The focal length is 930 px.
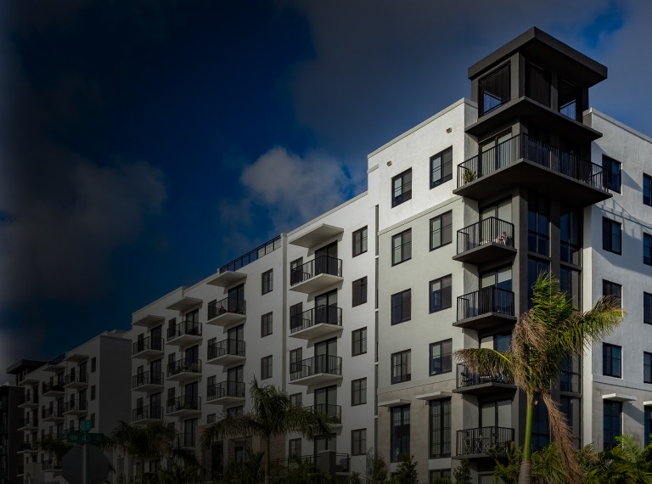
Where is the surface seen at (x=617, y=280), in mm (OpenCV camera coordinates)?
(13113, 1737, 41688)

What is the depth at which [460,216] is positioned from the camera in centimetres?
4094

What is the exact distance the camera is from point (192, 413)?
65438 mm

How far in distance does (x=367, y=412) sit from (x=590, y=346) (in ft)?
40.4

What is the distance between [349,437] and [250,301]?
50.9ft

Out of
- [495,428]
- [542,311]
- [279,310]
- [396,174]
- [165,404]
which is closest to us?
[542,311]

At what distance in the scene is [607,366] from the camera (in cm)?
4038

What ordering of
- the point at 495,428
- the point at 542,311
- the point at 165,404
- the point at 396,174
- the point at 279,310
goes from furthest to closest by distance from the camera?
1. the point at 165,404
2. the point at 279,310
3. the point at 396,174
4. the point at 495,428
5. the point at 542,311

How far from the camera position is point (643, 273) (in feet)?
142

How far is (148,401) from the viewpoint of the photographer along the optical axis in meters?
74.6

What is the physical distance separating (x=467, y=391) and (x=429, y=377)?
3.24 m

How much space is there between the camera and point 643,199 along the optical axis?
43.8 meters

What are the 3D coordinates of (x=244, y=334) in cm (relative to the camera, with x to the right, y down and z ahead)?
(-535, 601, 6050)

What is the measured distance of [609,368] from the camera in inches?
1593

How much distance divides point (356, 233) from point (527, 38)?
50.1 ft

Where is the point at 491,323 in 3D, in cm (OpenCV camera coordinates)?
(697, 341, 3894)

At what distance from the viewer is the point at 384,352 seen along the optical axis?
148ft

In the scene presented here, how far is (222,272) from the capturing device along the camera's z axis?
62.5 metres

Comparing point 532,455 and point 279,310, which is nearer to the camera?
point 532,455

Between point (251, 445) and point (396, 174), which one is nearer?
point (396, 174)

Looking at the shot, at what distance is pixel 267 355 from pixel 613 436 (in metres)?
23.4

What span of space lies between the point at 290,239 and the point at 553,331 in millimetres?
29528
